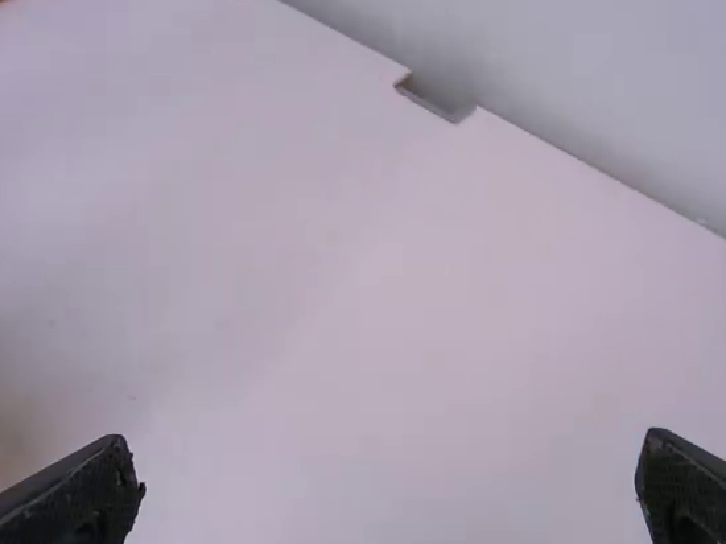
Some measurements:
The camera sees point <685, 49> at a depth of 30.3 centimeters.
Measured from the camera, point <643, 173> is 37.0 centimeters away.
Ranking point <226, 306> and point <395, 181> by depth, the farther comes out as point <395, 181>.
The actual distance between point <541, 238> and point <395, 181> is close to 10.5 centimeters.
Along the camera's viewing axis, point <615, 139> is 36.9 centimeters out.
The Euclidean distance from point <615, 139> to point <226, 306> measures 29.5 centimeters.
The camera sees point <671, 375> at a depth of 28.1 centimeters.
